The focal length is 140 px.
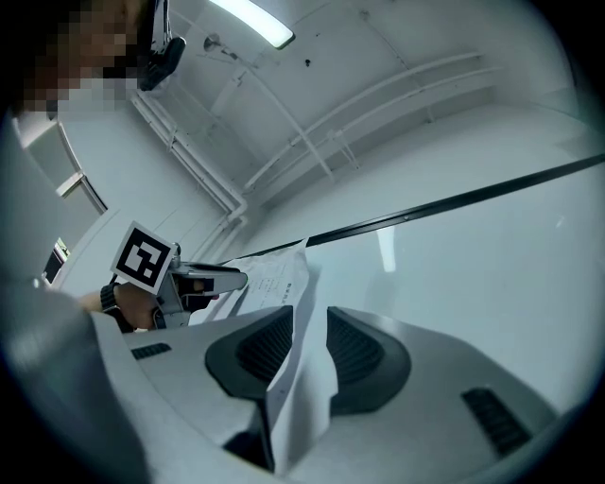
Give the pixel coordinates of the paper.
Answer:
[302,378]

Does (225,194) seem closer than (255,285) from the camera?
No

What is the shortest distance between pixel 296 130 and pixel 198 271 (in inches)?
82.55

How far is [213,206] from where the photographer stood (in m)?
1.769

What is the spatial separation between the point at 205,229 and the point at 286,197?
1308 mm

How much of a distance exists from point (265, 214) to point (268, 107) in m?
1.672

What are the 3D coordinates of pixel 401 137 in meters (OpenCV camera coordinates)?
(1.046, -1.090, 1.171)

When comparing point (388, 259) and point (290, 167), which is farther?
point (290, 167)

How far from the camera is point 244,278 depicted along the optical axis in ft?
0.774

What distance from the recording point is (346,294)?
12.9 cm

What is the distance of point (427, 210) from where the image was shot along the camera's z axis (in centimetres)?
13.3

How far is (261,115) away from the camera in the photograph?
5.131ft

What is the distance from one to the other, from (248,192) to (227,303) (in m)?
1.992

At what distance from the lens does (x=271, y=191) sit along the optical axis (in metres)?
2.039

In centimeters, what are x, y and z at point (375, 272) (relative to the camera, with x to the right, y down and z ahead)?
(6.8, 3.3, 12.6)

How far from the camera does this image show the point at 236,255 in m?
1.856

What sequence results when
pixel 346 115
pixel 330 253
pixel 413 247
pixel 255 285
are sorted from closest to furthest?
pixel 413 247
pixel 330 253
pixel 255 285
pixel 346 115

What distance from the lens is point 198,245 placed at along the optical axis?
4.876ft
